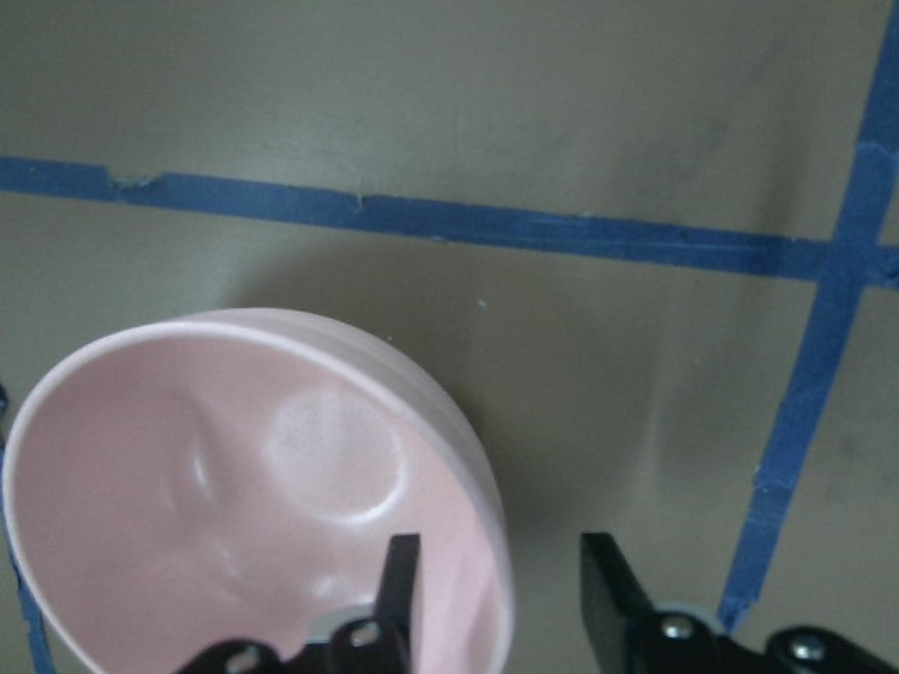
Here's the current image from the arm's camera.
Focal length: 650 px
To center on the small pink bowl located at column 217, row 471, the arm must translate left.
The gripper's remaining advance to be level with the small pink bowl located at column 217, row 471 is 4cm.
